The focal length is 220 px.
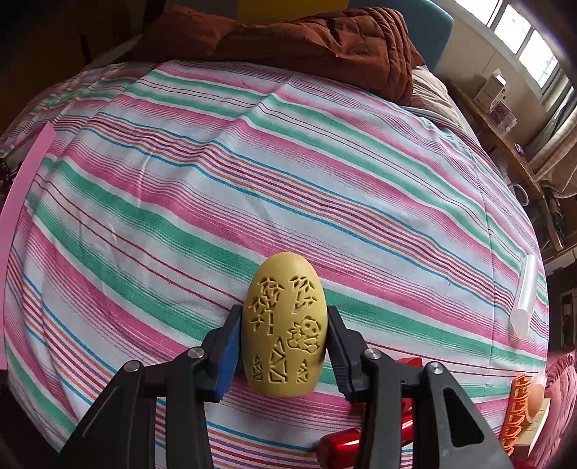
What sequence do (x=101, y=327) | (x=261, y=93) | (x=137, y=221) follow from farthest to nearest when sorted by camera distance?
(x=261, y=93) → (x=137, y=221) → (x=101, y=327)

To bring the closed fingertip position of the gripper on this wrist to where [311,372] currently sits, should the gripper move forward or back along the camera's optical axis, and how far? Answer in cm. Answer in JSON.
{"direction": "back", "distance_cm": 3.7}

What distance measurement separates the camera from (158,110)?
175mm

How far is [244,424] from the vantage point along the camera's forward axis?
0.312 feet

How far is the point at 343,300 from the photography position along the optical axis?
135 mm

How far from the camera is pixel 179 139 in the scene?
163 mm

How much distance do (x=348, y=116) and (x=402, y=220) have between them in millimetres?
140

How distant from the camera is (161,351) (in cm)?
10.3

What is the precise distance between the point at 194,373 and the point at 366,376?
0.199 feet

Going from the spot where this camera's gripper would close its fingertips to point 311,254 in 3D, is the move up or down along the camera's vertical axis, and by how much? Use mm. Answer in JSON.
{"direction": "up", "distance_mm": 34}

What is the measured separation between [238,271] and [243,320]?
0.036 metres

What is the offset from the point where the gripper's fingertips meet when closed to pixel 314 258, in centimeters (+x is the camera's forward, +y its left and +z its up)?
(1.5, -1.9, 3.2)

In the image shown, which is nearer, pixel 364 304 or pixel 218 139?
pixel 364 304

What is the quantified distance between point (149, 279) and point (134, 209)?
2.22 inches

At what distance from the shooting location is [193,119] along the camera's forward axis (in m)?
0.175

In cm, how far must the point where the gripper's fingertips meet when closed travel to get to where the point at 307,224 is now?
6.2

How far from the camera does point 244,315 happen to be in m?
0.103

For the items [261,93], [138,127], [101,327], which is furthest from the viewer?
[261,93]

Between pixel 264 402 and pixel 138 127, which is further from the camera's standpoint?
pixel 138 127

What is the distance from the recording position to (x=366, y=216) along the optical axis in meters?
0.165

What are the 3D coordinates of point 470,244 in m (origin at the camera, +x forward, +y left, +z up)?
(0.182, -0.208, 0.008)

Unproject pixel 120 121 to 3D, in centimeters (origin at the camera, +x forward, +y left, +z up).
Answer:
(15.7, 17.4, 13.9)

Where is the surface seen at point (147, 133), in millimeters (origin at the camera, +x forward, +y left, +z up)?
(159, 129, 112)

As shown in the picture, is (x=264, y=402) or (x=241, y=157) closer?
(x=264, y=402)

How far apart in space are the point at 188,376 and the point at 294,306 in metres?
0.056

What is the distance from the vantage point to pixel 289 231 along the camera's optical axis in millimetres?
148

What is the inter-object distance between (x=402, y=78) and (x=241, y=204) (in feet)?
1.188
